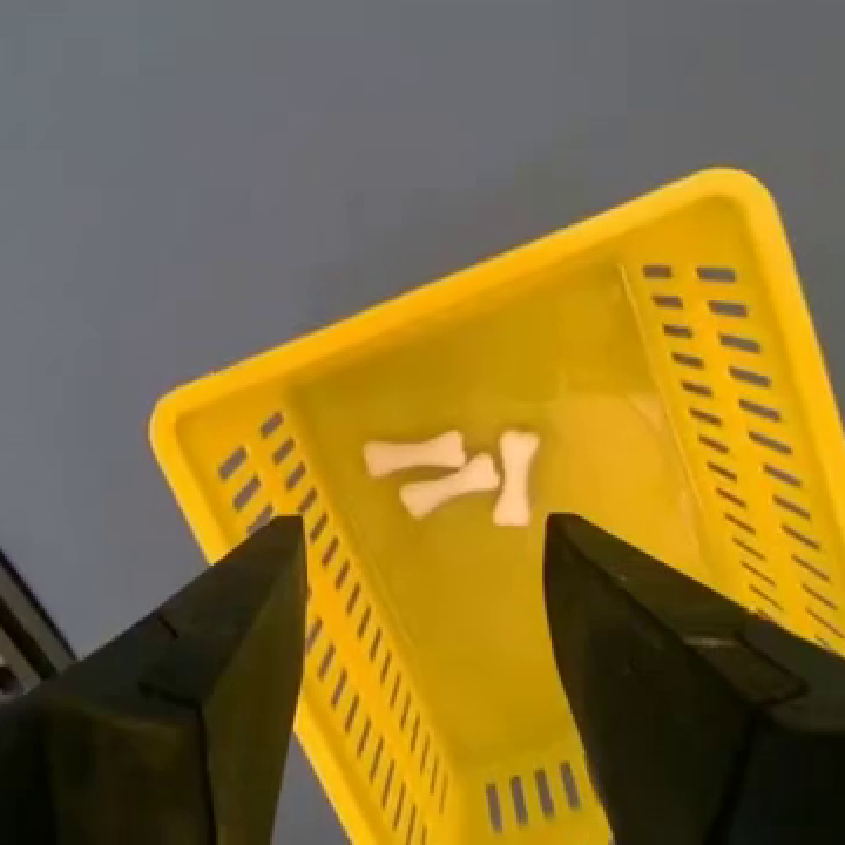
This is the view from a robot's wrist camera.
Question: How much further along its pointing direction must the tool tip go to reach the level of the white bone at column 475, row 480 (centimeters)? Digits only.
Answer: 8.0

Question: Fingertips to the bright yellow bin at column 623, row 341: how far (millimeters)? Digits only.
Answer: 98

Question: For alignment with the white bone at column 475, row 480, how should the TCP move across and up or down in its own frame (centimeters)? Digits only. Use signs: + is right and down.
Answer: 1.8, 2.6

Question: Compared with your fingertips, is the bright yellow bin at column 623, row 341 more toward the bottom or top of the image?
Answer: top

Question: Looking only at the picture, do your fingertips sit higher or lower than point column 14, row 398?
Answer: lower

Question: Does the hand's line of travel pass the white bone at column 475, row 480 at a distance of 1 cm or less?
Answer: no

